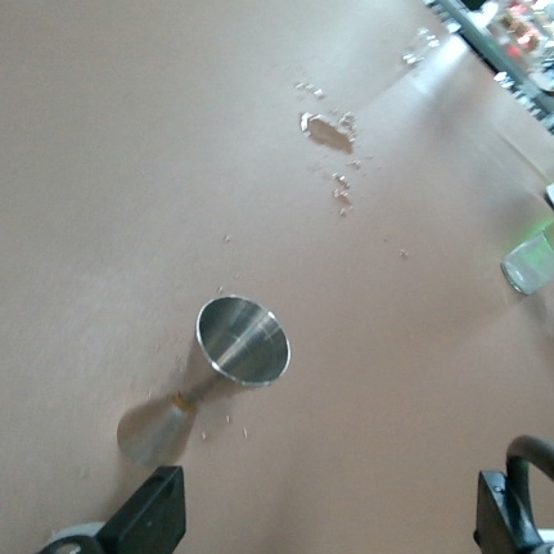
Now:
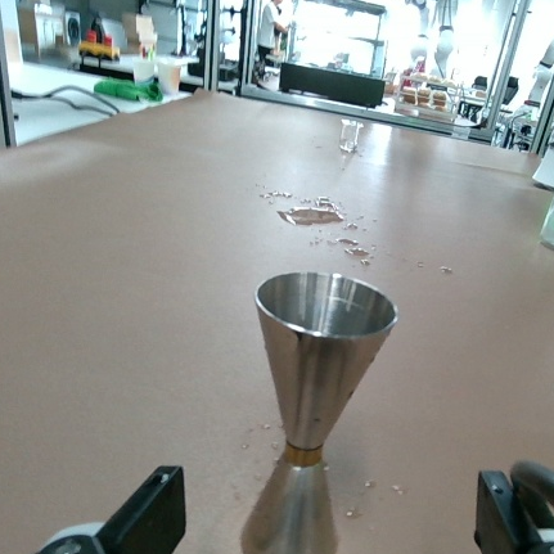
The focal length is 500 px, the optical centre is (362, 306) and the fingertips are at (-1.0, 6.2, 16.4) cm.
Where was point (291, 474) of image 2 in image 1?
[171, 410]
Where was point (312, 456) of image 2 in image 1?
[191, 409]
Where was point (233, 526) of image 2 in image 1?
[119, 407]
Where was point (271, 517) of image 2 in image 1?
[146, 423]
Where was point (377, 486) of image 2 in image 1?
[233, 424]
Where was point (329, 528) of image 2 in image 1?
[182, 444]
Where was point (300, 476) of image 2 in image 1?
[176, 414]
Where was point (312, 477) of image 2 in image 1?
[185, 418]
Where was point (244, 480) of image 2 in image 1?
[143, 376]
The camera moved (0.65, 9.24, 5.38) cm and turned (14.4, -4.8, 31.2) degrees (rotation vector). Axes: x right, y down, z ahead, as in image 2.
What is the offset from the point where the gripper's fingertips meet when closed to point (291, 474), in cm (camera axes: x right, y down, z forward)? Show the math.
Same point in image 1: (171, 410)
Lens distortion: small
Corrected for the turn = (171, 410) rotated by (-14.4, 4.8, -31.2) degrees = (320, 625)
Parallax in y = 625 - 474 = 151 px
Pixels from centre = 625 - 306 = 319 px
Depth = (focal length * move down - pixels from centre * move ahead) / parallax = (500 * 9.24 - 319 * 5.38) / 151 = (4620 - 1716.22) / 151 = 2903.78 / 151 = 19.2 cm
Right of the camera = (x - centre x) * depth / focal length = (291 - 362) * 19.2 / 500 = -2.7 cm
Down from the camera = (y - centre y) * depth / focal length = (474 - 306) * 19.2 / 500 = 6.5 cm
Offset = (right, down, depth) - fingertips = (-2.7, 6.5, 19.2) - (-1.0, 6.2, 16.4) = (-1.7, 0.3, 2.8) cm
Between the fingers? no
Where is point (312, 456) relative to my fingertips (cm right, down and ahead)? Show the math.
Same point in image 1: (191, 409)
Lens distortion: small
Corrected for the turn = (191, 409) rotated by (-14.4, 4.8, -31.2) degrees = (338, 613)
Parallax in y = 613 - 456 = 157 px
Pixels from centre = 613 - 306 = 307 px
Depth = (focal length * move down - pixels from centre * move ahead) / parallax = (500 * 9.24 - 307 * 5.38) / 157 = (4620 - 1651.66) / 157 = 2968.34 / 157 = 18.9 cm
Right of the camera = (x - centre x) * depth / focal length = (312 - 362) * 18.9 / 500 = -1.9 cm
Down from the camera = (y - centre y) * depth / focal length = (456 - 306) * 18.9 / 500 = 5.7 cm
Offset = (right, down, depth) - fingertips = (-1.9, 5.7, 18.9) - (-1.0, 6.2, 16.4) = (-0.9, -0.5, 2.5) cm
Between the fingers? no
